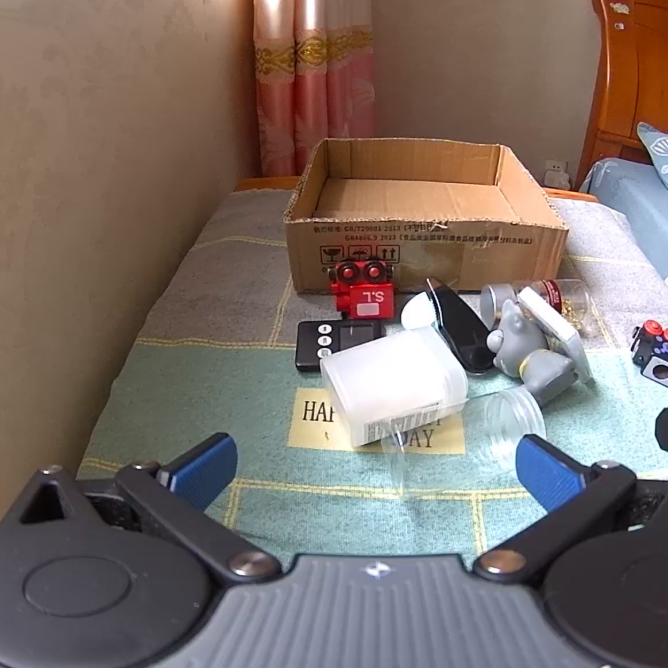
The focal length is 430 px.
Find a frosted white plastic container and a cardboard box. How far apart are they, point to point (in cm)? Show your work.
Frosted white plastic container: at (405, 376), depth ≈ 27.6 cm
Cardboard box: at (367, 208), depth ≈ 49.5 cm
Offset in the image plane ≈ 18.1 cm
Depth offset = 49.5 - 27.6 = 21.9 cm
Distance = √(offset in the image plane² + depth offset²) = √(18.1² + 21.9²) = 28.4 cm
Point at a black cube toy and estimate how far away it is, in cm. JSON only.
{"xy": [657, 350], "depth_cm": 31.3}
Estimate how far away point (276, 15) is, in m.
0.514
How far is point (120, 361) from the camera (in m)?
0.360
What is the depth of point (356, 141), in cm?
53.0
